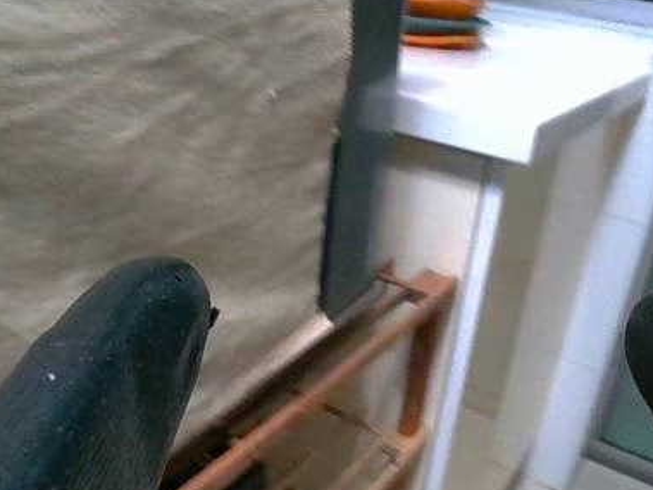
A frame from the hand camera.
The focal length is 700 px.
1. Please tell me the depth of the spot at (112, 295) as seen from the camera. (in cm)
8.1 centimeters
2. Please tell me the depth of the spot at (18, 69) as seen from the camera. (in cm)
23.0 centimeters
3. Please tell me the depth of the spot at (483, 119) as seen from the camera. (in cm)
55.3 centimeters
4. Please tell me the depth of the spot at (547, 464) as seen from the camera. (in cm)
111.9 centimeters
5. Please tell me the depth of the spot at (552, 347) as seen from the camera. (in cm)
102.1 centimeters
6. Please tell me the depth of the spot at (407, 283) as seen from the camera. (in cm)
60.6 centimeters
7. The spot at (552, 347) to the spot at (18, 69), how far in cm?
93.1 centimeters
8. From this vantage point, how far off is the spot at (224, 406) in cm?
38.5 centimeters
